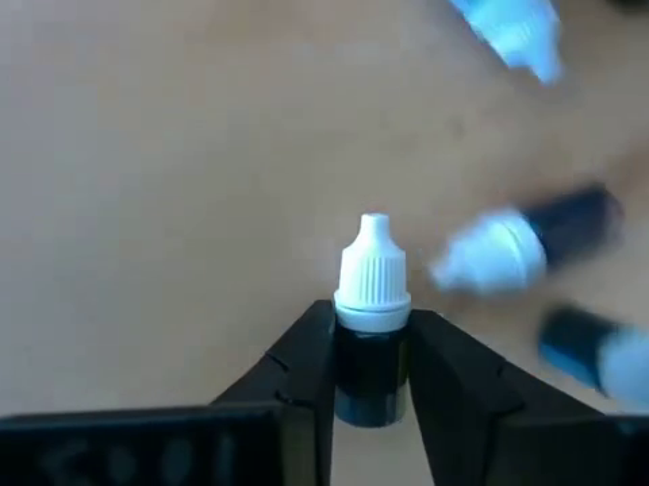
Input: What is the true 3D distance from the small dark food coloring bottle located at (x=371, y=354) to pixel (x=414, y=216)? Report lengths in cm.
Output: 3.1
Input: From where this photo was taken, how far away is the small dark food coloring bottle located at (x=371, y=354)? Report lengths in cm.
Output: 8.5
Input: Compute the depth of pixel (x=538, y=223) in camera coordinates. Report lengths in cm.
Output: 9.6
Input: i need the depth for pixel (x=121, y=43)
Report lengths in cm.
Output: 8.0
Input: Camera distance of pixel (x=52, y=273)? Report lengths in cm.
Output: 8.6
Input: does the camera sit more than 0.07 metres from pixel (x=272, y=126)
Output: Yes
